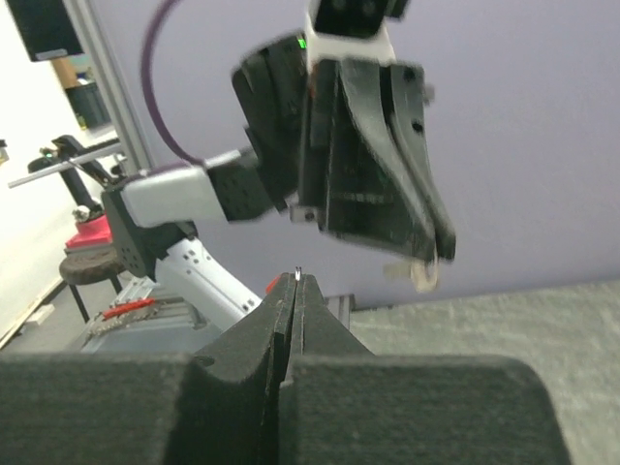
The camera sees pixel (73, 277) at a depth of 1578 millimeters.
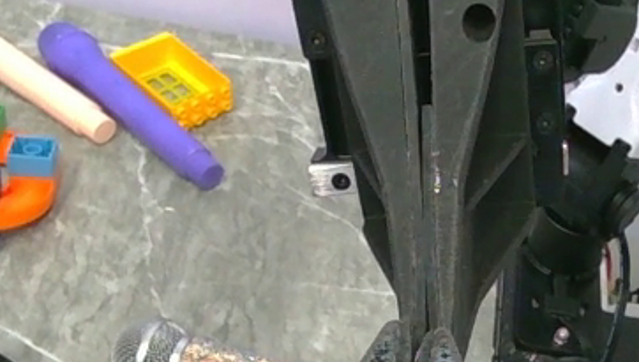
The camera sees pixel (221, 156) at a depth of 715 millimeters.
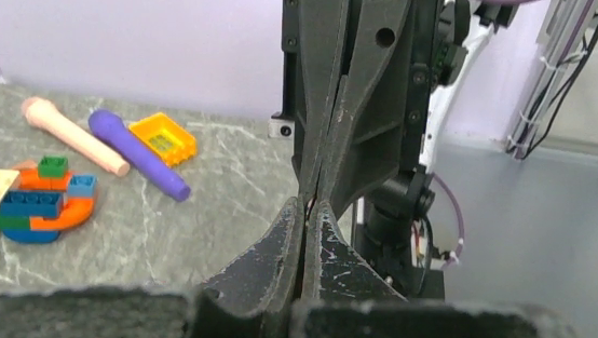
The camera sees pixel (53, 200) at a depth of 613 millimeters.
